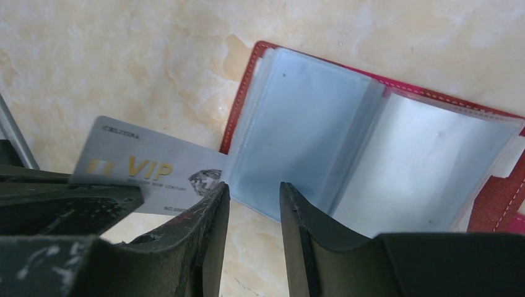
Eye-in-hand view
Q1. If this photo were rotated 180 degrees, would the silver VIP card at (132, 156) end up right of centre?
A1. Yes

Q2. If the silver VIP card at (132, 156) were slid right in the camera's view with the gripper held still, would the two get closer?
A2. Yes

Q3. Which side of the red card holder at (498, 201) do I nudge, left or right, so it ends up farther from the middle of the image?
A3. Left

